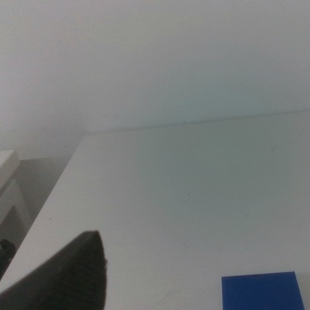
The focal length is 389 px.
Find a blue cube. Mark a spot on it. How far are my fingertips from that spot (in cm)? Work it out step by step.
Where the fingertips would meet: at (226, 256), depth ≈ 11.9 cm
Blue cube: at (262, 291), depth ≈ 25.5 cm
Forward = object depth - fingertip depth = 25.5 - 11.9 = 13.6 cm
Right of the fingertips ≈ 2.7 cm
Down from the fingertips ≈ 5.8 cm
Straight-line distance = sqrt(forward^2 + right^2 + down^2) = sqrt(13.6^2 + 2.7^2 + 5.8^2) = 15.0 cm
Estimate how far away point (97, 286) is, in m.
0.11
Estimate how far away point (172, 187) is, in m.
0.47
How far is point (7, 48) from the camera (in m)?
0.57
